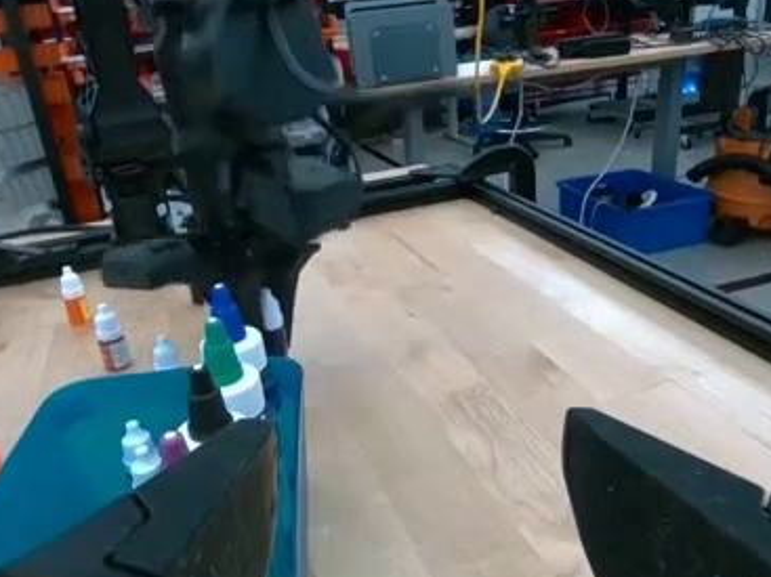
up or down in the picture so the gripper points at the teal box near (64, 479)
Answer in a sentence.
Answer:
To face the teal box head-on, the arm should shift in its camera frame down.
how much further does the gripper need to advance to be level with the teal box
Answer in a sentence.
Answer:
For the fingertips to be even with the teal box, the arm must advance 0.175 metres.
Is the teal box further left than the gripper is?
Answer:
Yep.
